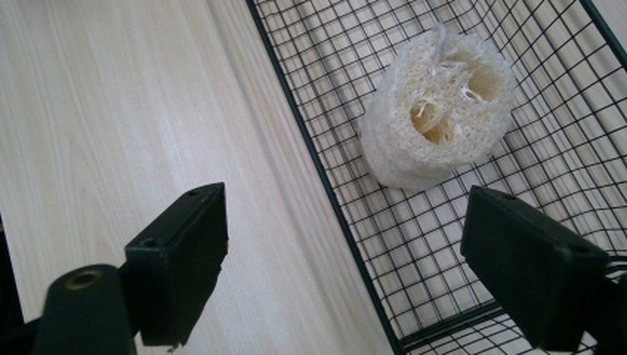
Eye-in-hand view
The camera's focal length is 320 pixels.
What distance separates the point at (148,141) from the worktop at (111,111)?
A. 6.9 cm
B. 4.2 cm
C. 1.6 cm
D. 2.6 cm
B
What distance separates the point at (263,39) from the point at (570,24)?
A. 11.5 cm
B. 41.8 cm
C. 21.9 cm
C
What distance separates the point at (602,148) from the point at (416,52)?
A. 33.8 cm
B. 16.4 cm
B
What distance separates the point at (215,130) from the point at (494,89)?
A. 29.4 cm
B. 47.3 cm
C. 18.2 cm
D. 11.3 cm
C
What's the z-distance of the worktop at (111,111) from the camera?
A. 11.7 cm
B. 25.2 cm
B
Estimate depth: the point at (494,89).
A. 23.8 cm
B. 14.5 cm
B
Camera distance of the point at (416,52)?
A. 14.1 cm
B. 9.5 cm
A
